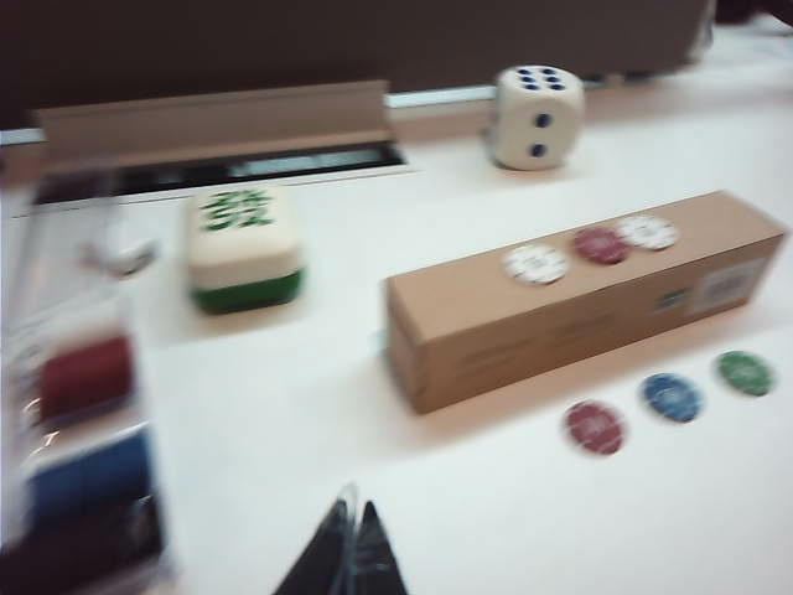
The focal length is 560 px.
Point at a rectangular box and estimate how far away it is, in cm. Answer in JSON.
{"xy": [472, 331], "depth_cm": 33.3}
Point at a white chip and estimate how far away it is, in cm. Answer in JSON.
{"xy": [533, 263], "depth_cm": 37.1}
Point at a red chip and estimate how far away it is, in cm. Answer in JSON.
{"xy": [592, 424], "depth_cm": 36.2}
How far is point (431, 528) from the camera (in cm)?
31.3
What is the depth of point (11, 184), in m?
0.561
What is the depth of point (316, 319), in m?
0.429
